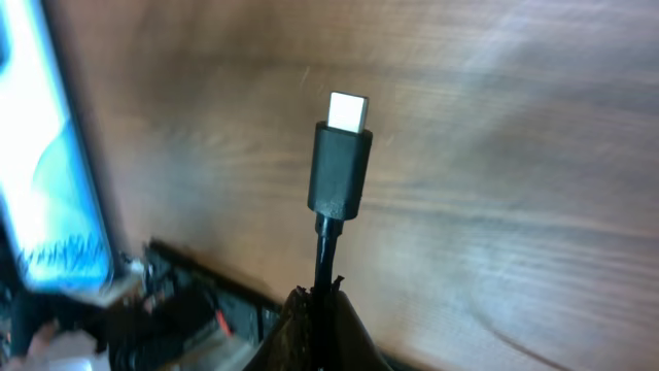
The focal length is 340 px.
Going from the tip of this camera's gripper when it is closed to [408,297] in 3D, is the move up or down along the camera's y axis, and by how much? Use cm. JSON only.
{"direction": "down", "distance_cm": 7.5}

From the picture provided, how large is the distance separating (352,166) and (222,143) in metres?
0.331

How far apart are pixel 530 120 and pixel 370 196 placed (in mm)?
140

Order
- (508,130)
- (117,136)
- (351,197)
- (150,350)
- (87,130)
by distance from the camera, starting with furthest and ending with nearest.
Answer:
(87,130) → (117,136) → (150,350) → (508,130) → (351,197)

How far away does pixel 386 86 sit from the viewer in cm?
26.8

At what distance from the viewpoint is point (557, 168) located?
22.7 cm

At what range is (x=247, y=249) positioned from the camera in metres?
0.426

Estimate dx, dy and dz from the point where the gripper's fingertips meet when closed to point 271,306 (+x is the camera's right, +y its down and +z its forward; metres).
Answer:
(-0.070, 0.121, 0.329)

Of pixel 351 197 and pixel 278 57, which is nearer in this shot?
pixel 351 197

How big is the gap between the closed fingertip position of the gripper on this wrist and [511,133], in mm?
204

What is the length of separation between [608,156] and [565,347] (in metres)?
0.157

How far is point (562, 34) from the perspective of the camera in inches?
8.01

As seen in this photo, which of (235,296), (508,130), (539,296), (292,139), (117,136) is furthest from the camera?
(117,136)

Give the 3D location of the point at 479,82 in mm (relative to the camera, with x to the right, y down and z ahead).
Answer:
(108, -71, 235)

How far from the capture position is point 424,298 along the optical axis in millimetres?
315

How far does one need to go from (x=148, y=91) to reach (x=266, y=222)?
22.9cm

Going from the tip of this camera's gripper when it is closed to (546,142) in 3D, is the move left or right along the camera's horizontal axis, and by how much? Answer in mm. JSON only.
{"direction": "right", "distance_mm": 150}

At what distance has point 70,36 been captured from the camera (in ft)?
1.566

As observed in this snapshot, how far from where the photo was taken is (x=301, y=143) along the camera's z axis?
33.0 centimetres

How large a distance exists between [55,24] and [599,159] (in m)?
0.674

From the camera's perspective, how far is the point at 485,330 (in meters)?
0.294

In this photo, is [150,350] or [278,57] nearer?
[278,57]

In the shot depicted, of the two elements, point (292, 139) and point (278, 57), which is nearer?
point (278, 57)

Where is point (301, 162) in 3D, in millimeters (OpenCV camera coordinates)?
(-25, -22, 337)

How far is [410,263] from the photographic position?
31.0cm

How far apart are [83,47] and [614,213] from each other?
0.629 meters

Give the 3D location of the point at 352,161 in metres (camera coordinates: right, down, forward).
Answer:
(0.006, -0.006, 0.082)
